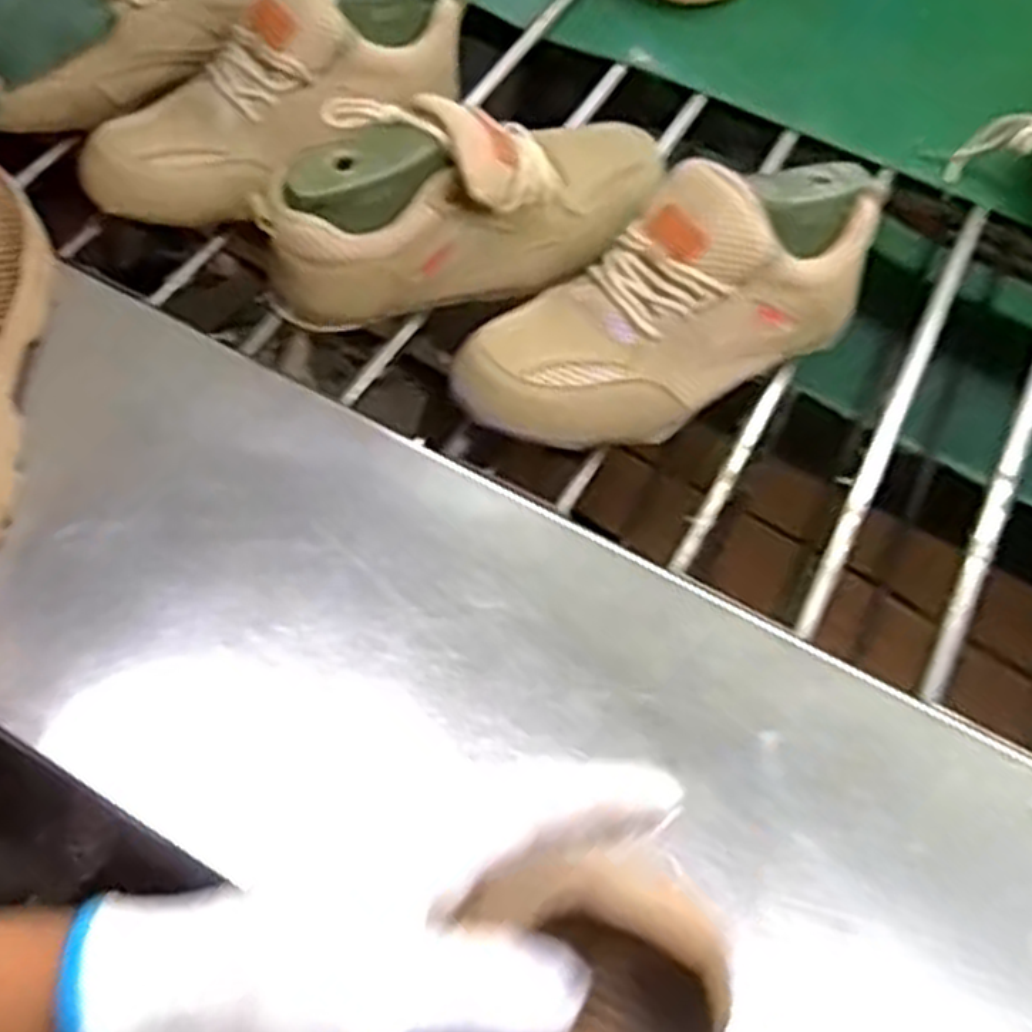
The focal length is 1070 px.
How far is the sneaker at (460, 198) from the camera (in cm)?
63.1
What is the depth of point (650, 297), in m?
0.548
